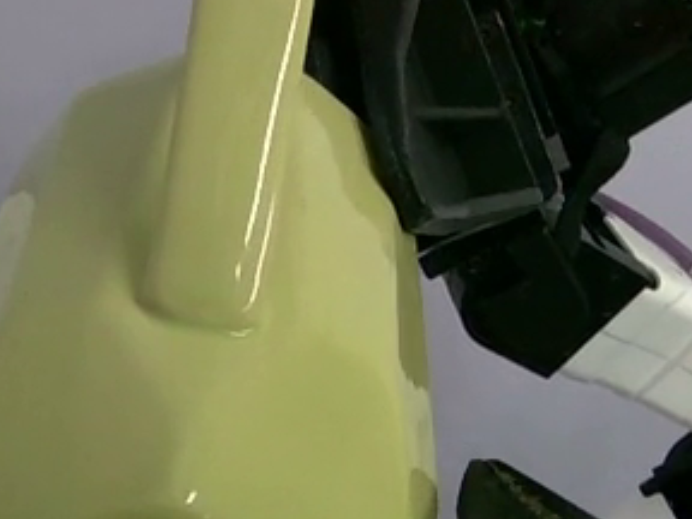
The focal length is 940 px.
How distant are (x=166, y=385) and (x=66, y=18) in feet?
2.318

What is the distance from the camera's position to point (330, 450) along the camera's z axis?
0.114m

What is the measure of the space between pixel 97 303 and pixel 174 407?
0.058ft

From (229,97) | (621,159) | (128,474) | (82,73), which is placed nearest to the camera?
(128,474)

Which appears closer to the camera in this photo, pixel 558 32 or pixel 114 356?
pixel 114 356

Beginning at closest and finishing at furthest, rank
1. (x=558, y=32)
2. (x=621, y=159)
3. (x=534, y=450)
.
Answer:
(x=558, y=32), (x=621, y=159), (x=534, y=450)

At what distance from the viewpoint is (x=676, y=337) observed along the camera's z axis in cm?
40.1

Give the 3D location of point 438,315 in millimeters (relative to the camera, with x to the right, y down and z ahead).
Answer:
(76, 49, 814)

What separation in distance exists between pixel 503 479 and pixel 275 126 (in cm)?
5.7

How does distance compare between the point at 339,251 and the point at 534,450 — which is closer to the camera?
the point at 339,251

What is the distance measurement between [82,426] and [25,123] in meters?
0.728

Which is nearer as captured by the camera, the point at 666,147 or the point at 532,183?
the point at 532,183

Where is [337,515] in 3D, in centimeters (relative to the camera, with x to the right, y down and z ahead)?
(-0.1, 3.0, 11.0)

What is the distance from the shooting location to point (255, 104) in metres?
0.121

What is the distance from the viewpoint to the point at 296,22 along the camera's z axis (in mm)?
126

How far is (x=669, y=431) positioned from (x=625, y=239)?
0.502 meters

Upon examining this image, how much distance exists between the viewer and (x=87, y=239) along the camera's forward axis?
122mm

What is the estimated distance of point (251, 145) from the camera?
0.119m

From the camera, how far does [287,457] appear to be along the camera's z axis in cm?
10.9

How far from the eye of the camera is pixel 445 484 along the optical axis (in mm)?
866

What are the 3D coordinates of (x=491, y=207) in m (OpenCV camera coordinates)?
(0.031, -0.011, 0.216)

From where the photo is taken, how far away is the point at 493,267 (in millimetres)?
347

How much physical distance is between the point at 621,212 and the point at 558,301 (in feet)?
0.235
